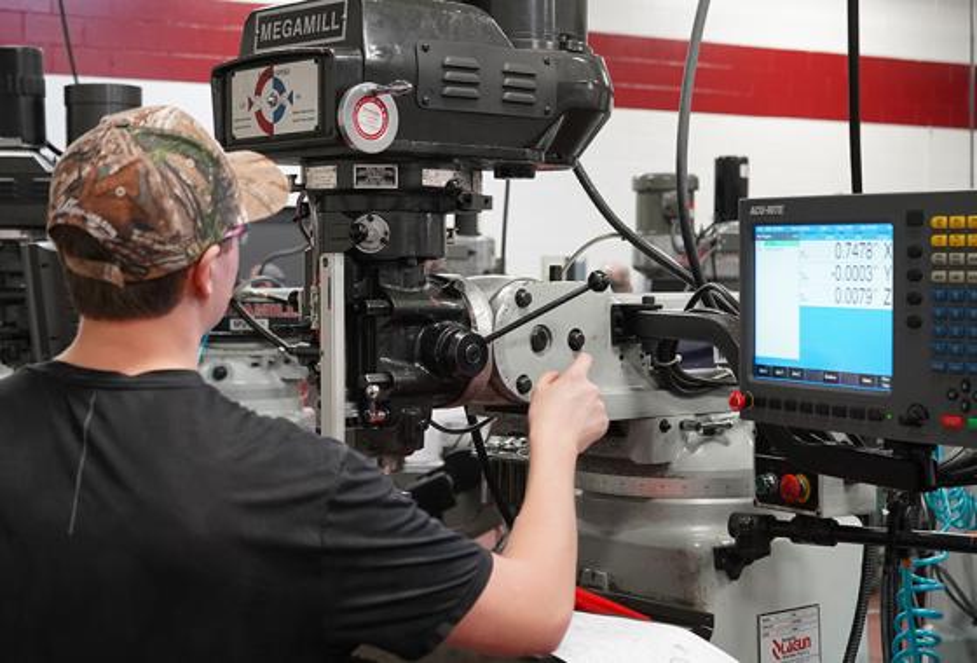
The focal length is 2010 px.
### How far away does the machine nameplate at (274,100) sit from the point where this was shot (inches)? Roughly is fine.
about 114 inches

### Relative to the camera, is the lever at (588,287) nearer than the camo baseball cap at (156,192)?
no

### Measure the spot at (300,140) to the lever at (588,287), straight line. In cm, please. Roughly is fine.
about 50 centimetres

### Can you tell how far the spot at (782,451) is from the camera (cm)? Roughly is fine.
about 301 centimetres

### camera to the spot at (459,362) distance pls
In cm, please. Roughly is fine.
about 288 centimetres

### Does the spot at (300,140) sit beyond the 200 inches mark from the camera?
no

